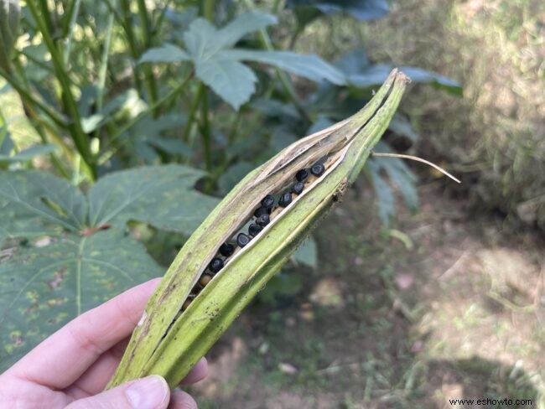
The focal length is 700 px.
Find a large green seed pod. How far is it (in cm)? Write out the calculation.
Pixel: (261, 256)
Endpoints: (110, 387), (404, 75)
Apparent span = √((404 - 110)² + (387 - 75)²) = 429 px
Physical span ≈ 17.1 cm
Depth = focal length · physical span / apparent span = 700 · 17.1 / 429 = 27.9 cm
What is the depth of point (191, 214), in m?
0.349
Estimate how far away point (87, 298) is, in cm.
30.9
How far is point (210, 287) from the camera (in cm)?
27.5
